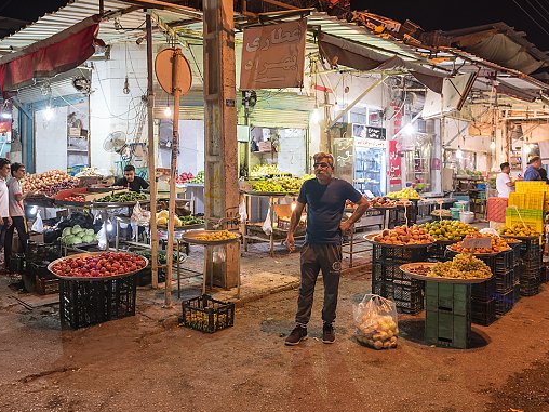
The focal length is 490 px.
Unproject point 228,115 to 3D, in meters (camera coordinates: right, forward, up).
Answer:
(-0.75, 7.96, 1.49)

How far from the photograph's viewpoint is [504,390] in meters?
4.67

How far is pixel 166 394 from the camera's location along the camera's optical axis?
14.7 ft

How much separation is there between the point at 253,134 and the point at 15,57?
7.66 m

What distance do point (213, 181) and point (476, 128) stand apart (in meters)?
18.4

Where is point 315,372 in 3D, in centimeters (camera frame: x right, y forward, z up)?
(41, 503, -170)

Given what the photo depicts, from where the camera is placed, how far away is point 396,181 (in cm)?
1834

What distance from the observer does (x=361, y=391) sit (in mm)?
4594

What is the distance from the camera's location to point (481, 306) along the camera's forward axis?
6661 mm

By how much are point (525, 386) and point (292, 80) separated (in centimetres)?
519

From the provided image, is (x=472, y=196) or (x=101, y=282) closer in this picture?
(x=101, y=282)

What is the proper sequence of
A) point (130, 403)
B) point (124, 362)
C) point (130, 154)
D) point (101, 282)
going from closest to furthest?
point (130, 403) → point (124, 362) → point (101, 282) → point (130, 154)

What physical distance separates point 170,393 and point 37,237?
10.6 meters

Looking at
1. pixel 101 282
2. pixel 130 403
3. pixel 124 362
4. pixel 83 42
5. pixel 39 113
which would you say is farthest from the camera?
pixel 39 113

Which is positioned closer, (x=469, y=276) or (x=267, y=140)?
(x=469, y=276)

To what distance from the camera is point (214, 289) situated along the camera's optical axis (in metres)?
8.02

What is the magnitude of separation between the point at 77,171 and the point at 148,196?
5.88m

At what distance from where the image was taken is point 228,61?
7971mm

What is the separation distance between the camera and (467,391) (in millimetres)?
4631

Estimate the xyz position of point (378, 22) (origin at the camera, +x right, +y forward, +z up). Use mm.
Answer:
(2357, 11114, 4162)

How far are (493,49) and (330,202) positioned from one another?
11.3 meters

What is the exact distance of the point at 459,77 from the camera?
1447 cm

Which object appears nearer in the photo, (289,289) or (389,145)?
(289,289)
